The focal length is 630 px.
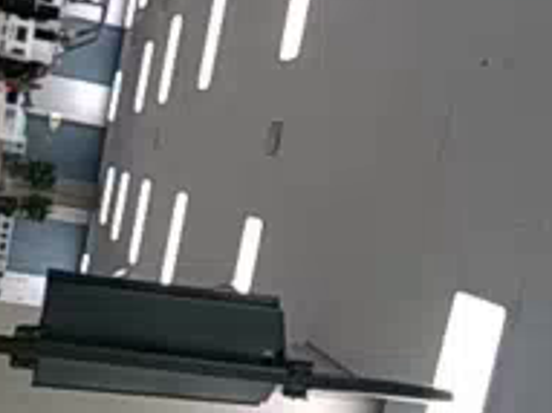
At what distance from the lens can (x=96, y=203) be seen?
11186 mm

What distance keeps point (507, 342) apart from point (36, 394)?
5.369 ft

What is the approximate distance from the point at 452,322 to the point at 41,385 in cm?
152.6

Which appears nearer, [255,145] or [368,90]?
[368,90]

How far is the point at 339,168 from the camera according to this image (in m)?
3.51

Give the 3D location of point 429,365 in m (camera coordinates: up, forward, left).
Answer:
(-0.621, 2.555, -0.577)

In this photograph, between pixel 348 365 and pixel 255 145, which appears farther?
pixel 255 145

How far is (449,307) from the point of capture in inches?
99.38

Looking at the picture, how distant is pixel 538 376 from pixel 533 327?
15.4cm

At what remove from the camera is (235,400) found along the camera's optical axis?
1820mm

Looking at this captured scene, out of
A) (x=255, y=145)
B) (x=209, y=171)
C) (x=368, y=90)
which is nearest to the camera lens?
(x=368, y=90)

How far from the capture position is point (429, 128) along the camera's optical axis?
112.14 inches

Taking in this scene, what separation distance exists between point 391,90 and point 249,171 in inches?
72.21

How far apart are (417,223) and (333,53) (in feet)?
4.68

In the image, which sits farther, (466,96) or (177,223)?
(177,223)

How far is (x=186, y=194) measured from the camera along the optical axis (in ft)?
21.04

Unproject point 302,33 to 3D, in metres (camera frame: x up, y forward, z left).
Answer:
(1.156, 4.319, -0.151)

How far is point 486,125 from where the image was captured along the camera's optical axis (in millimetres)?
2519

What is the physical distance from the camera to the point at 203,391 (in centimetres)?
174.8

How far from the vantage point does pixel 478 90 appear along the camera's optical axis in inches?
102.41

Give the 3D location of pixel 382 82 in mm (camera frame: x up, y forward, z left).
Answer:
(610, 3255, -504)

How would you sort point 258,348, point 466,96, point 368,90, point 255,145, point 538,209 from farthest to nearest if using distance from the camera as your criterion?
1. point 255,145
2. point 368,90
3. point 466,96
4. point 538,209
5. point 258,348

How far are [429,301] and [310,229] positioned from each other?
117.2cm
